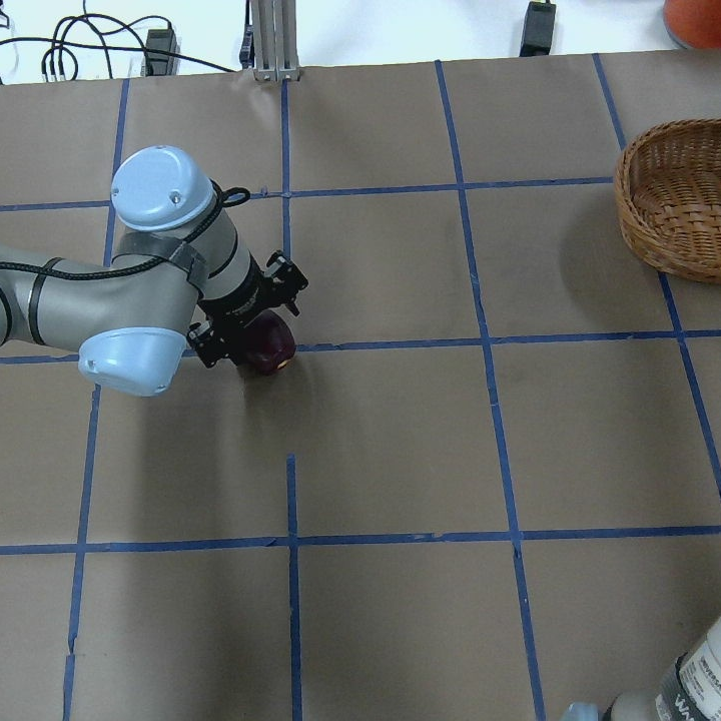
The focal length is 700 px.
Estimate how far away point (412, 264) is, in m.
0.92
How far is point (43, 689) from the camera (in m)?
0.74
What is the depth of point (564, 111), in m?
1.02
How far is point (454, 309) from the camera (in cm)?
89.7
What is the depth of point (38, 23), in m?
1.27
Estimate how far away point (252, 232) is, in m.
0.96
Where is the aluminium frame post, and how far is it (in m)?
(273, 22), 0.972 m
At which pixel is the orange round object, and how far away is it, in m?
(702, 24), 1.101 m
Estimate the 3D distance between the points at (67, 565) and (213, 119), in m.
0.66
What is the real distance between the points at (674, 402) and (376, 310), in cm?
36.9
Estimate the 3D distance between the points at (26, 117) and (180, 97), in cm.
24.1
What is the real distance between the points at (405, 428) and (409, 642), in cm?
23.7
